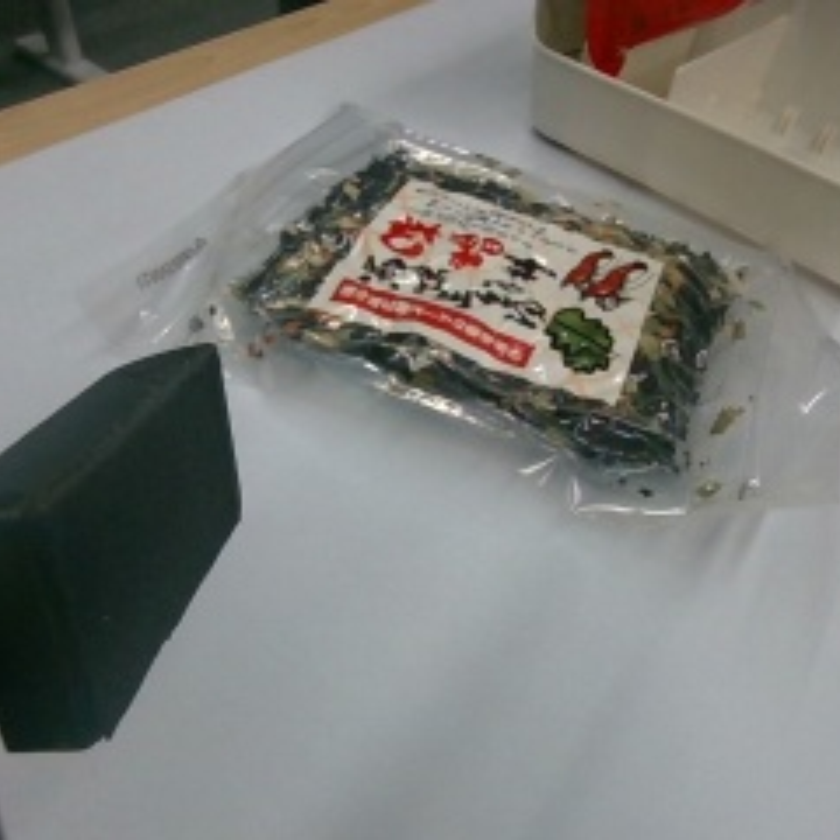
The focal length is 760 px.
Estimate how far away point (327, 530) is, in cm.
23.5
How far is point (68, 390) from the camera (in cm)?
25.5
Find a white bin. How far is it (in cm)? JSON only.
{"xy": [820, 117], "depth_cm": 43.6}
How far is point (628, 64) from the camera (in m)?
0.40
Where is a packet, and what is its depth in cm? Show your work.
Pixel: (386, 257)
Edges: (200, 213), (839, 442)
Apparent size = sqrt((839 - 200)^2 + (442 - 213)^2) = 679 px
Actual size ≈ 28.1 cm
Distance = focal length * actual size / apparent size = 760 * 28.1 / 679 = 31.5 cm
